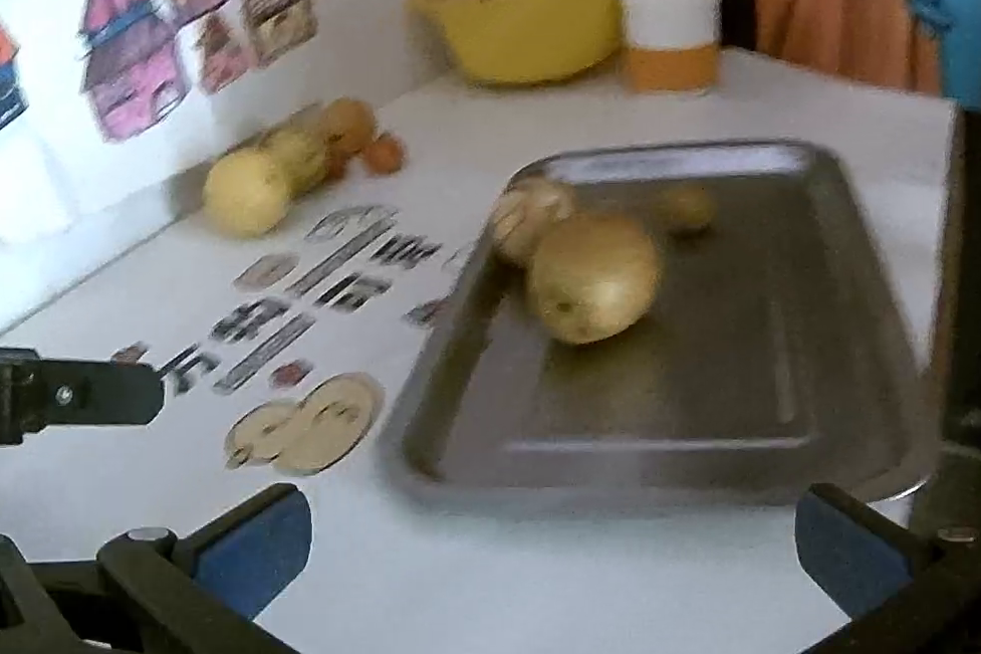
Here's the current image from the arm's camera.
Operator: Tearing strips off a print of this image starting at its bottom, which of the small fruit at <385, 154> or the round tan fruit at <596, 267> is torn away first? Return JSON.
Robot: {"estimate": "the round tan fruit"}
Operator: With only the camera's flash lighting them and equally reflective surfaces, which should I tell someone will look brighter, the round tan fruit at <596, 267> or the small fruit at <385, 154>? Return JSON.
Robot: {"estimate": "the round tan fruit"}
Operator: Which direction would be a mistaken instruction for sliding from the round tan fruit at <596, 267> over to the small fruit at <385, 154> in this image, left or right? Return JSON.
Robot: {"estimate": "right"}
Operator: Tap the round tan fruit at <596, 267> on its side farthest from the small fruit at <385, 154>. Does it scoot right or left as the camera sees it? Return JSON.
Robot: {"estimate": "left"}
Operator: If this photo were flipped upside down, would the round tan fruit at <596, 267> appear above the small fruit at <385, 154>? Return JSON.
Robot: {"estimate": "yes"}
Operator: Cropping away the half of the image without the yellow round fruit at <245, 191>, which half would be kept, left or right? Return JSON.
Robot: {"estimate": "left"}
